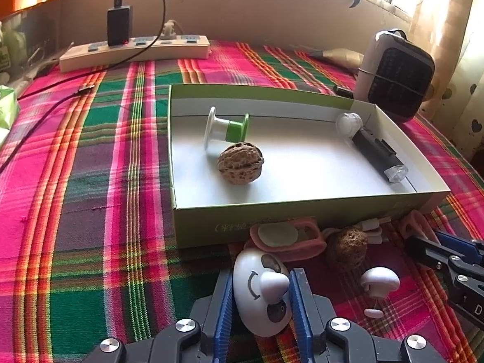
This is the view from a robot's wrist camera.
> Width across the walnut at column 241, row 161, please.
About 3.1 cm, judging by the image.
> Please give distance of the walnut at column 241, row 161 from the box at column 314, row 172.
My estimate is 7.5 cm.
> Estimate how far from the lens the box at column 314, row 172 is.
Around 21.0 cm.
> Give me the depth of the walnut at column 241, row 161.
It's 16.3 cm away.
